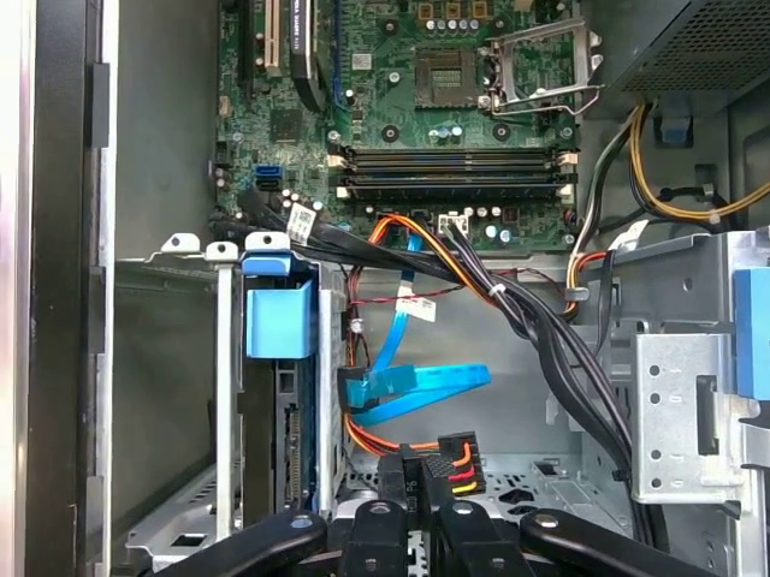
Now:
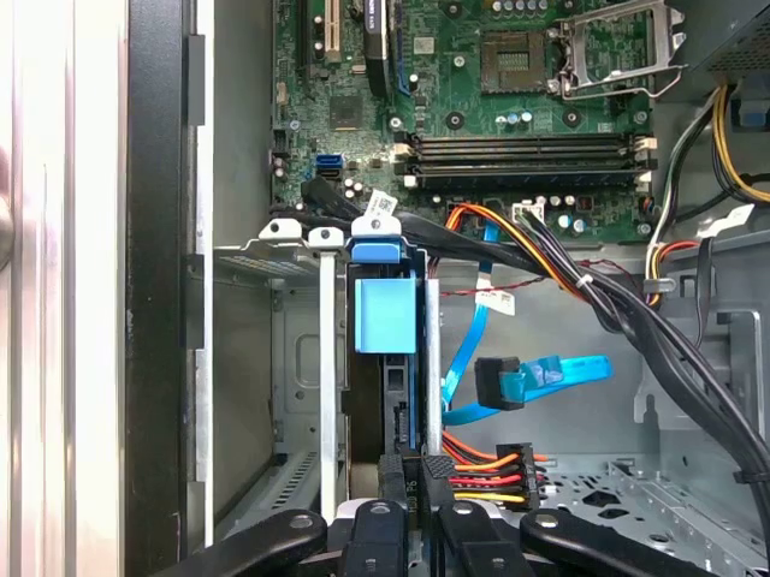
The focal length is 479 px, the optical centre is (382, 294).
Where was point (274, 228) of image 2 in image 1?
[175, 243]
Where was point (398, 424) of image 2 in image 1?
[289, 424]
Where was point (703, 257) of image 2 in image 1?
[605, 269]
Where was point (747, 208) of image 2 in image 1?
[642, 223]
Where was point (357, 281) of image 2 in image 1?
[250, 292]
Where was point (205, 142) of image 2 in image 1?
[108, 163]
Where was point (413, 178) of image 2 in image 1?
[344, 189]
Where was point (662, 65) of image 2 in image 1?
[582, 84]
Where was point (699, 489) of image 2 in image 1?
[609, 488]
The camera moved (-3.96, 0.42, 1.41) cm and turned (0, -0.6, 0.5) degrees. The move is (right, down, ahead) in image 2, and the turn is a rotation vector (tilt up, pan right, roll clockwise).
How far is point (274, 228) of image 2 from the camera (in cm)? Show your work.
Match in image 1: (175, 243)
Lens distortion: small
Without the rotation = (175, 243) rotated by (0, 0.6, -0.5) degrees = (180, 245)
Disparity in x = 180 − 274 = -94 px
Pixels from centre = 180 − 382 = -202 px
Depth = (focal length × move right − pixels from centre × move ahead) ÷ disparity = (479 × (-3.96) − (-202) × 1.41) ÷ (-94) = (-1896.84 − (-284.82)) ÷ (-94) = -1612.02 ÷ (-94) = 17.1 cm
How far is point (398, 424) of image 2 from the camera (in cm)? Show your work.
Match in image 1: (289, 424)
Lens distortion: small
Without the rotation = (289, 424) rotated by (0, 0.6, -0.5) degrees = (295, 425)
Disparity in x = 295 − 398 = -103 px
Pixels from centre = 295 − 382 = -87 px
Depth = (focal length × move right − pixels from centre × move ahead) ÷ disparity = (479 × (-3.96) − (-87) × 1.41) ÷ (-103) = (-1896.84 − (-122.67)) ÷ (-103) = -1774.17 ÷ (-103) = 17.2 cm
